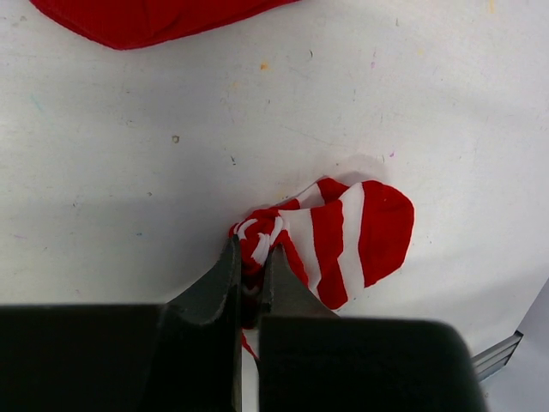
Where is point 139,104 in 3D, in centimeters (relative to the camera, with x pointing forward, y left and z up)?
(11.1, 4.5, 3.5)

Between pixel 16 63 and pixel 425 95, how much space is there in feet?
0.595

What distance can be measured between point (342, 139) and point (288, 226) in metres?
0.051

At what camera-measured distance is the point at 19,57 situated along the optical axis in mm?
91

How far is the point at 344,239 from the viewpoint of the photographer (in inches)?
7.00

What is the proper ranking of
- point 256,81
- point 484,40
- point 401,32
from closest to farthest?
point 256,81 → point 401,32 → point 484,40

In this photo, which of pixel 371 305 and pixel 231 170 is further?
pixel 371 305

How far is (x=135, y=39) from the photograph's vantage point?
9.4 centimetres

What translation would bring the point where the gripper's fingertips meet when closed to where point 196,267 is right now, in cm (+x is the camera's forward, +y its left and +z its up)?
(0.3, 2.9, -0.9)

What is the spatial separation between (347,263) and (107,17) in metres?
0.154

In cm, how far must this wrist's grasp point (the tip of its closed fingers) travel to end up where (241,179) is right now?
3.1

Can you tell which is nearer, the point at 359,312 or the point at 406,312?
the point at 359,312

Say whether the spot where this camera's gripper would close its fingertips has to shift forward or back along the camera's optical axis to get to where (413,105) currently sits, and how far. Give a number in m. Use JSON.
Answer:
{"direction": "forward", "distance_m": 0.032}

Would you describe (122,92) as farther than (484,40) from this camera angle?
No

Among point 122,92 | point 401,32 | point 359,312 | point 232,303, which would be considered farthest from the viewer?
point 359,312

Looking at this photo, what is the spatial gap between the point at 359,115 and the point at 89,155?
12.0 centimetres

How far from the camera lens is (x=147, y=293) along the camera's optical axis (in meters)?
0.145

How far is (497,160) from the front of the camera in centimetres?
26.0

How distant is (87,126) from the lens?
106 millimetres

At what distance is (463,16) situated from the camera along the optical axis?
0.172 metres

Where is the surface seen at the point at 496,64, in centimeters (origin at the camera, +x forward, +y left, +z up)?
(20.5, -13.8, 8.8)

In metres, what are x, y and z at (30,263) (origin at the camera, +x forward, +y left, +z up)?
(0.115, 0.084, -0.019)

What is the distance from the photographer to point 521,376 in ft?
1.968

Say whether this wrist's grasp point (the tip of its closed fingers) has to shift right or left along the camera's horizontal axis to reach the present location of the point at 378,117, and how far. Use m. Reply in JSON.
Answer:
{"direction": "right", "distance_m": 0.060}

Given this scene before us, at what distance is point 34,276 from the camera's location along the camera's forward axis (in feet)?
0.385

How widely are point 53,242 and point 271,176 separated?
8.8 cm

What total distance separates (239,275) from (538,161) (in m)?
0.326
